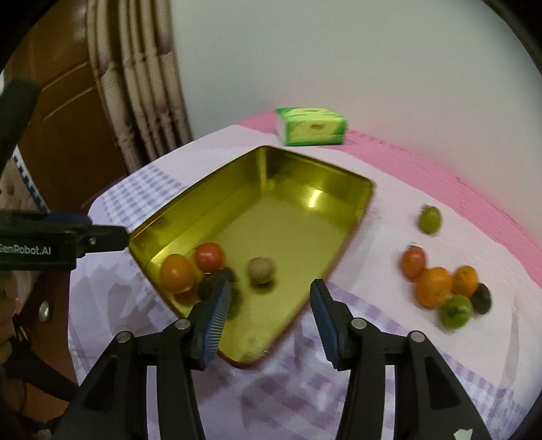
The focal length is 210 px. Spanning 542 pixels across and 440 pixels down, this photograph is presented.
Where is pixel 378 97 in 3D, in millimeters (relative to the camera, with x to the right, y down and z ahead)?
(248, -302, 355)

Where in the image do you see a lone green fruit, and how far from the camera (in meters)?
(429, 219), 0.208 meters

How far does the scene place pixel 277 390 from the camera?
0.12 m

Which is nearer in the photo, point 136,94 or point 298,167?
point 298,167

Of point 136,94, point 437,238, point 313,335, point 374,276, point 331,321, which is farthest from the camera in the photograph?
point 136,94

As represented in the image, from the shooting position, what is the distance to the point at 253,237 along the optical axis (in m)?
0.23

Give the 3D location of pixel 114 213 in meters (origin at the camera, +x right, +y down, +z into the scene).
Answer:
(-0.263, -0.028, 0.282)

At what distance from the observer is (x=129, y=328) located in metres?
0.16

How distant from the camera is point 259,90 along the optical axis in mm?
572

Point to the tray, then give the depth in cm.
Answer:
(190,206), 23.3 cm

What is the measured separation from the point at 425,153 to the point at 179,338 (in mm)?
526

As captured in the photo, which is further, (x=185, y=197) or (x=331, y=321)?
(x=185, y=197)

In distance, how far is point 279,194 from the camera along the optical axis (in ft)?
0.91

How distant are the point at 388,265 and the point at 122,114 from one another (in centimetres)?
116.5

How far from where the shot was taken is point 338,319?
0.08 metres

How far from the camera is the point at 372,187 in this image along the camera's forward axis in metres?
0.21

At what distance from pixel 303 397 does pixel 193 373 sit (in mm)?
88

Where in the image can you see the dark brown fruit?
[208, 286]

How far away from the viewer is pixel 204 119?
34.83 inches

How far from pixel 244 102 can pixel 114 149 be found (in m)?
0.77
